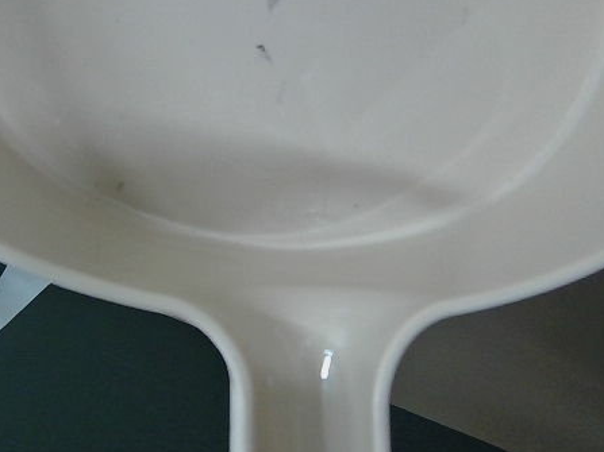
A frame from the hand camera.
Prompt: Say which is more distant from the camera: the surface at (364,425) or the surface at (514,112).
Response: The surface at (514,112).

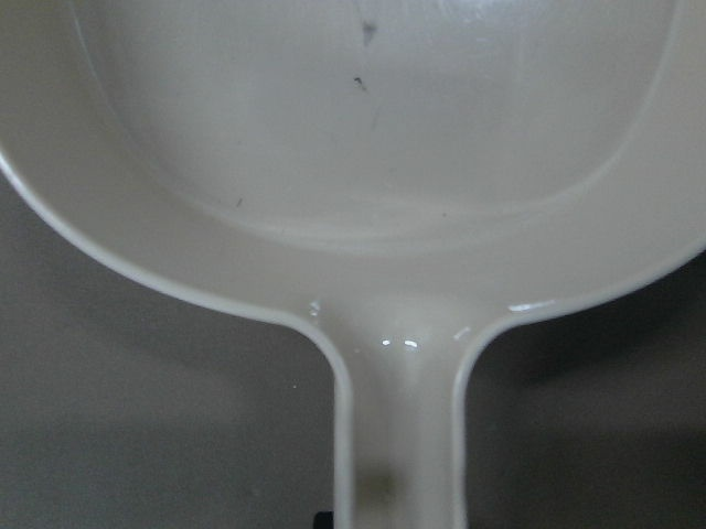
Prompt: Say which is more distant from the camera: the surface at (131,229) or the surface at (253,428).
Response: The surface at (253,428).

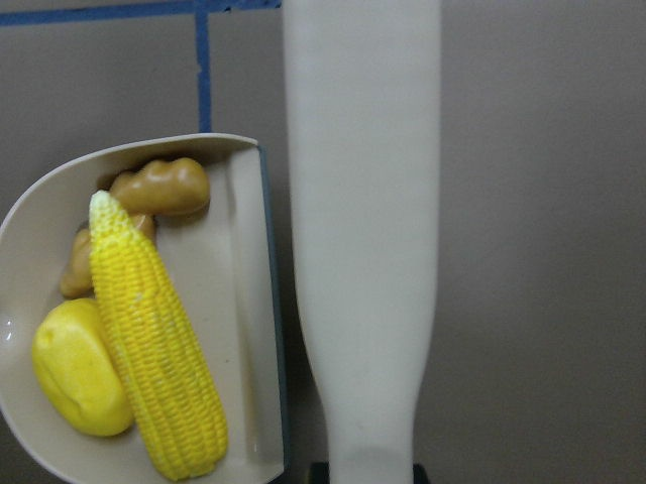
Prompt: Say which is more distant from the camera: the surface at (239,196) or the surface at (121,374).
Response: The surface at (239,196).

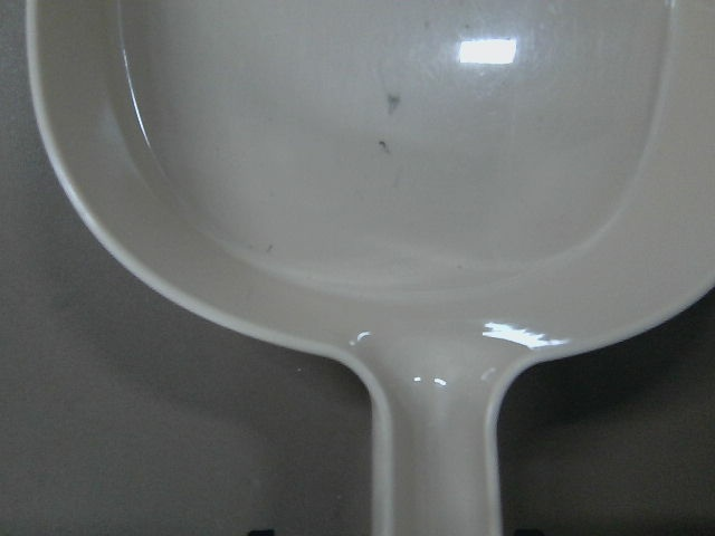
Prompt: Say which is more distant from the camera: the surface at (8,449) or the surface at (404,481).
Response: The surface at (8,449).

